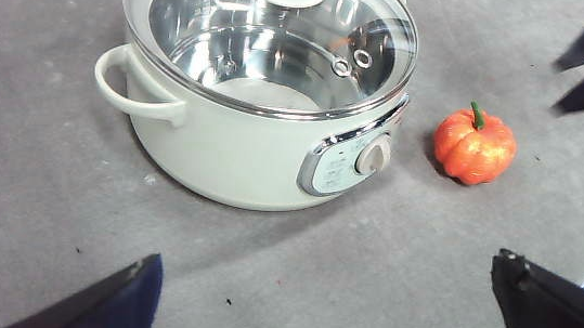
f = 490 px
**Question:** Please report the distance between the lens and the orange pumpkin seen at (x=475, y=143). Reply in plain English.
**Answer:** The orange pumpkin seen at (x=475, y=143) is at a depth of 49.6 cm.

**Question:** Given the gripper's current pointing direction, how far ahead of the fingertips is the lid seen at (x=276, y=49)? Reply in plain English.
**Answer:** The approach-axis offset between the TCP and the lid seen at (x=276, y=49) is 40.7 cm.

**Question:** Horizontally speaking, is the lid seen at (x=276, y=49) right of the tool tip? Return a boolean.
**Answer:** False

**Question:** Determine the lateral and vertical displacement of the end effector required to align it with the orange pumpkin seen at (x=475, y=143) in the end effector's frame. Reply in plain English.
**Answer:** In the gripper's frame, pointing the fingers straight at the orange pumpkin seen at (x=475, y=143) calls for a shift of 14.6 cm to the right and 7.8 cm down.

